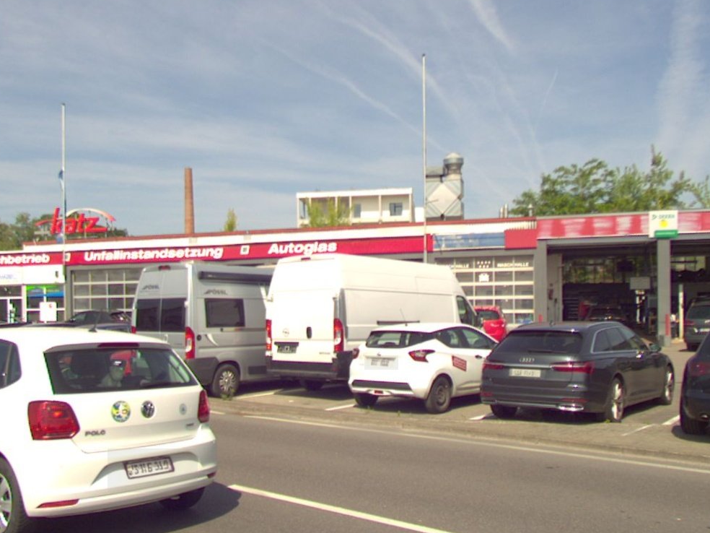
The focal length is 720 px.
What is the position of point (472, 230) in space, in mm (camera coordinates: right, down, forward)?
(5882, -1771, 37088)

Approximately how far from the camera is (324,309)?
45.0 ft

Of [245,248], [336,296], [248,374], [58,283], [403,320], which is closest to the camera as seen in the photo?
[248,374]

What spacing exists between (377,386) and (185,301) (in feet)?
14.0

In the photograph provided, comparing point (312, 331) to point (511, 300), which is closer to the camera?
point (312, 331)

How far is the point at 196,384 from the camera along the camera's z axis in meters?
4.49

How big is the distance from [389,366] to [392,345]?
66cm

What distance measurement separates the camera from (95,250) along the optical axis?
1416 inches

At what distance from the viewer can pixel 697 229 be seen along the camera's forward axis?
28771mm

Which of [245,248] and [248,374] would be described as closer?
[248,374]

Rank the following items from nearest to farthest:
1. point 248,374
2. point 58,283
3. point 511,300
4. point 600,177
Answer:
point 248,374 → point 511,300 → point 58,283 → point 600,177

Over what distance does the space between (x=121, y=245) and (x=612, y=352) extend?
3687cm

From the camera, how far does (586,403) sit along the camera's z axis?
9.81m

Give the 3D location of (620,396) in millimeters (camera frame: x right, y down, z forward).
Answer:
(3792, 1826, 10547)

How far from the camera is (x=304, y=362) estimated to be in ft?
45.8

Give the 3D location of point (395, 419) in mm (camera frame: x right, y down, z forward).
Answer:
(600, 2229, 10770)

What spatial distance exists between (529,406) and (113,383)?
7191 millimetres

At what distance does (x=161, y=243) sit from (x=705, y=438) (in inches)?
1436

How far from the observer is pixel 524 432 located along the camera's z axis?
9625 millimetres

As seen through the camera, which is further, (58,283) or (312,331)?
(58,283)

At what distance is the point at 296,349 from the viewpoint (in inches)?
556

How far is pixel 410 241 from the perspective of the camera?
3175 centimetres

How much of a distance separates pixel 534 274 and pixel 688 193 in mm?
22076
